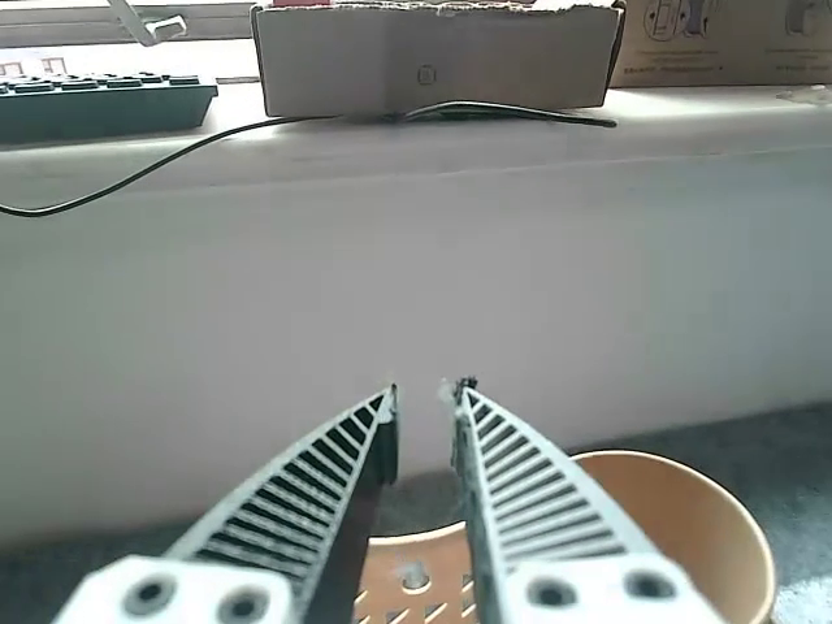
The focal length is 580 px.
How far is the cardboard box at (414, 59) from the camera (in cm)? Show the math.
Actual size ≈ 18.2 cm
Endpoints: (259, 59), (614, 59)
Size in the image = 614 - 259 = 355 px
Depth = focal length · actual size / size in the image = 580 · 18.2 / 355 = 29.7 cm
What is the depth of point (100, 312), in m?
0.342
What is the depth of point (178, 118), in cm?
29.8
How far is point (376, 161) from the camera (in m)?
0.314
